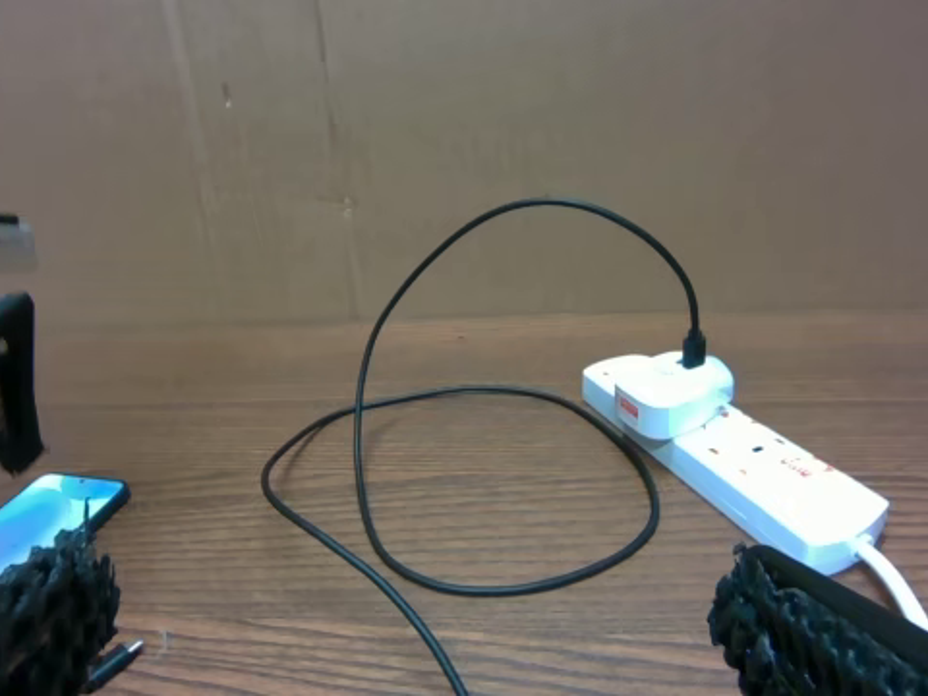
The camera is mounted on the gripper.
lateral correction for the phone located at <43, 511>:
Left
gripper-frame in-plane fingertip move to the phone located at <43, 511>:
9.9 inches left and 7.6 inches down
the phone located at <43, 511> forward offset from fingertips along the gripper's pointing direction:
9.7 inches
